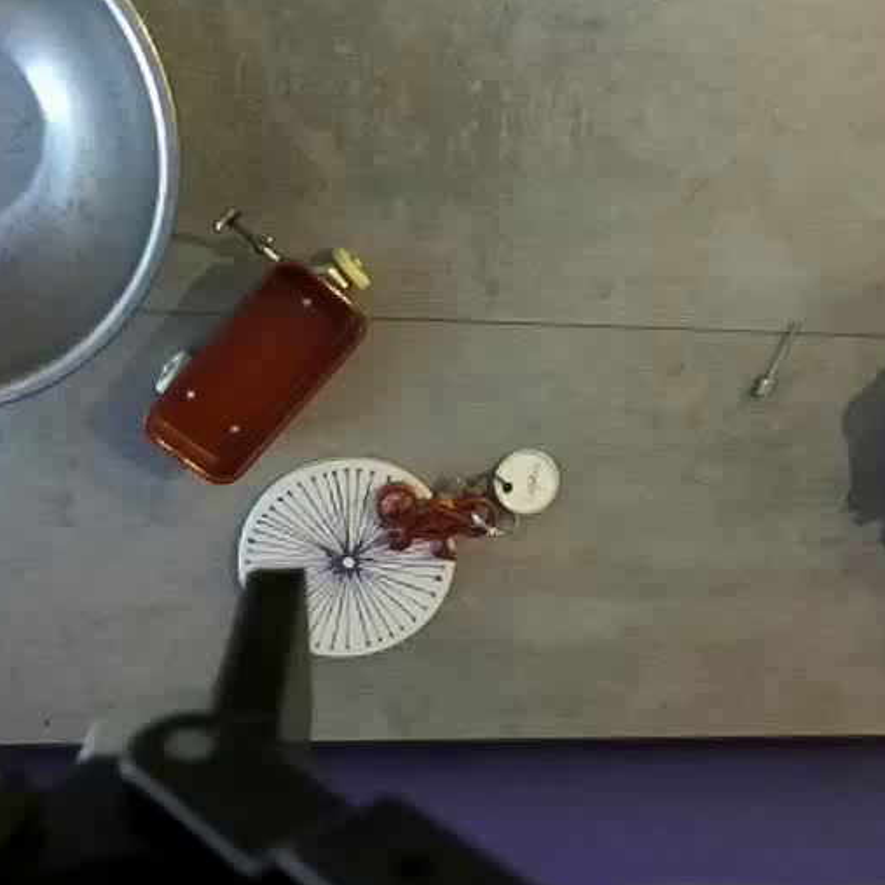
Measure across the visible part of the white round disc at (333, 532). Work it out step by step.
Actual span ≈ 10.2 cm
Endpoints: (279, 478), (424, 623)
Span in the image = sqrt((424 - 279)^2 + (623 - 478)^2) = 205 px
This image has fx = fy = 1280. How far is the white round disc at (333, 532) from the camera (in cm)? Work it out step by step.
Depth = focal length * actual span / span in the image = 1280 * 10.2 / 205 = 63.7 cm
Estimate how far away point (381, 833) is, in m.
0.096
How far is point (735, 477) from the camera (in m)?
0.629
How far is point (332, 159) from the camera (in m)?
0.551
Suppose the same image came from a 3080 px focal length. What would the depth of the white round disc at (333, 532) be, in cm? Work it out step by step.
Depth = focal length * actual span / span in the image = 3080 * 10.2 / 205 = 153.2 cm
